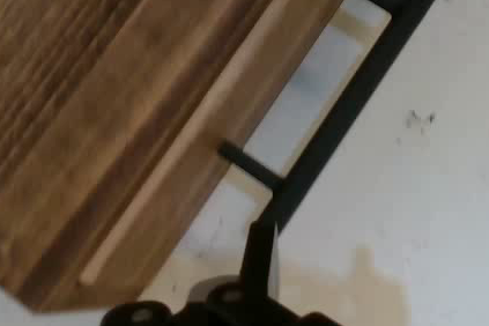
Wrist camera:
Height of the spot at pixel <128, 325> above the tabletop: 33.1 centimetres
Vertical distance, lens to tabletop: 45.2 centimetres
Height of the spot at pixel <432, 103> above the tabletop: 0.0 centimetres
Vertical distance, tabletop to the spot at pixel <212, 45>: 13.6 centimetres
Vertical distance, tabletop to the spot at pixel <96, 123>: 13.8 centimetres
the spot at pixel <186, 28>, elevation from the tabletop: 13.9 centimetres
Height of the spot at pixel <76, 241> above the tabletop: 12.9 centimetres
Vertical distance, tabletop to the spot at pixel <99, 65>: 13.9 centimetres
